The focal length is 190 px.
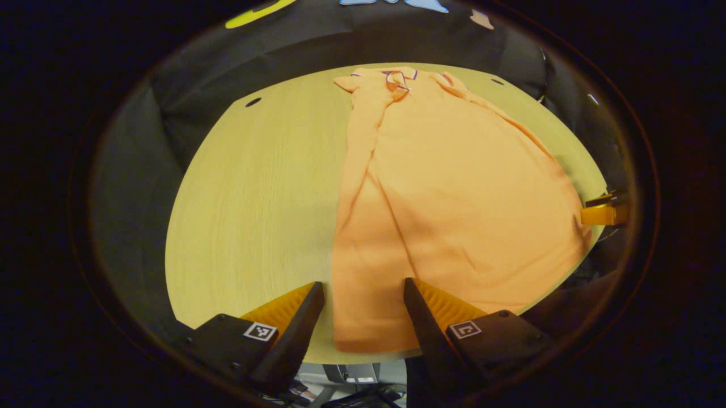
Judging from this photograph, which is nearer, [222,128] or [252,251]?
[252,251]

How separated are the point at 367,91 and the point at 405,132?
0.509 feet

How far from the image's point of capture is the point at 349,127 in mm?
224

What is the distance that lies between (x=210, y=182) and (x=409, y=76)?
51.5cm

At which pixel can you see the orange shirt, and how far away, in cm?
(454,192), 16.5 cm

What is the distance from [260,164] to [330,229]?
0.17 m

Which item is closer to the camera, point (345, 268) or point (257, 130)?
point (345, 268)

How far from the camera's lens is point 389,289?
0.13m

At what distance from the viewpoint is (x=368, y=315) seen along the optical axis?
12.3cm

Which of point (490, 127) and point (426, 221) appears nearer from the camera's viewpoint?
point (426, 221)

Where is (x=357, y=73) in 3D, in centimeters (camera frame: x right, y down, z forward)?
(-1.5, -41.4, 36.7)

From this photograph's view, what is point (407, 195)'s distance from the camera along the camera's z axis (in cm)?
16.9

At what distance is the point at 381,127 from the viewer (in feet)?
0.74

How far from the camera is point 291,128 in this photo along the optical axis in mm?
265

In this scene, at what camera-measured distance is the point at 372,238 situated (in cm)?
15.5

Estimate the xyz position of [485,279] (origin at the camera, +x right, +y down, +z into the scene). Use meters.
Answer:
(0.107, 0.071, 0.119)

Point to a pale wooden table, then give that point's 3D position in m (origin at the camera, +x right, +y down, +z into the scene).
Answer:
(255, 204), at (-0.131, -0.005, 0.194)

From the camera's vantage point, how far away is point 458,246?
139 millimetres

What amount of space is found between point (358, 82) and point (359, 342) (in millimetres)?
506
